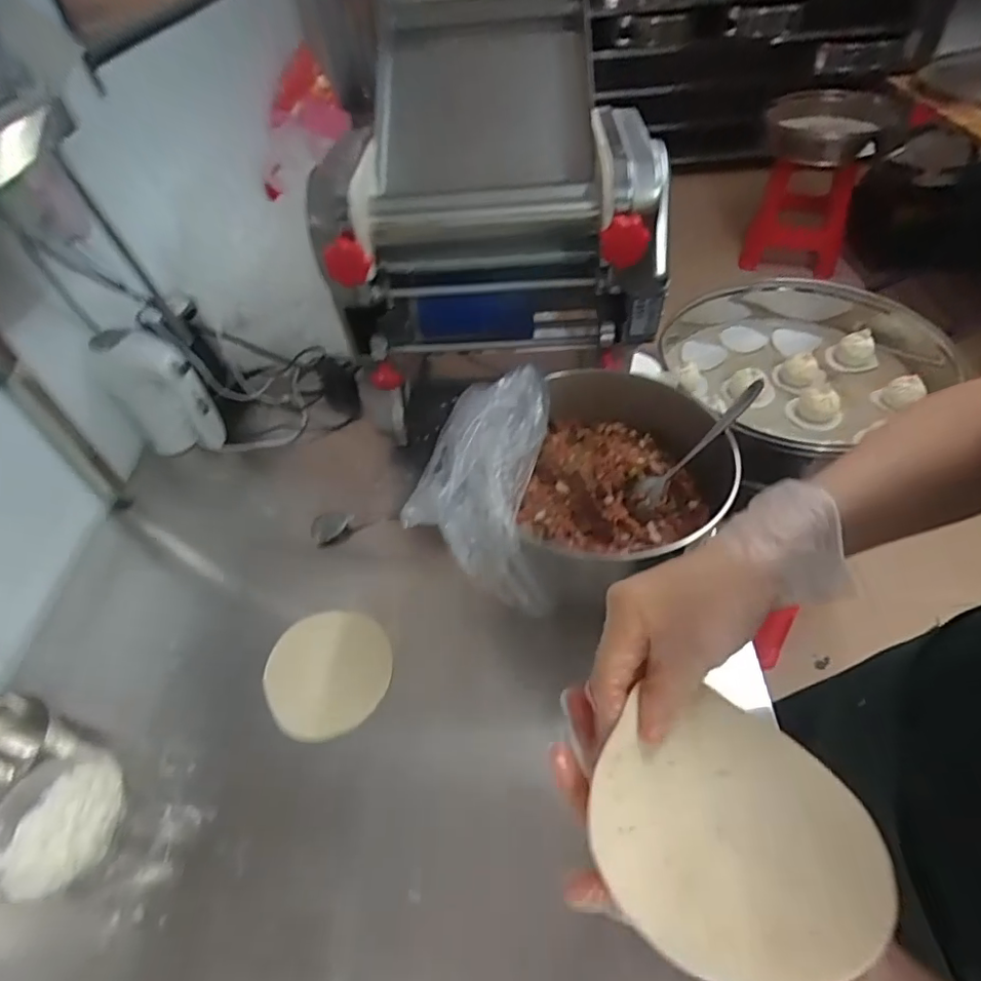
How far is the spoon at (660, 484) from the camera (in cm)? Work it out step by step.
Opposite edges: (638, 504), (762, 379)
Actual size across the view ≈ 17.1 cm
Apparent size = √((762 − 638)² + (504 − 379)²) = 176 px
Focal length ≈ 570 px
Distance from the camera = focal length × actual size / apparent size = 570 × 17.1 / 176 = 55.4 cm
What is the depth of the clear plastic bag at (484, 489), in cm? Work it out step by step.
Opposite edges: (531, 365), (531, 614)
Actual size across the view ≈ 23.7 cm
Apparent size = 614 − 365 = 249 px
Distance from the camera = focal length × actual size / apparent size = 570 × 23.7 / 249 = 54.3 cm
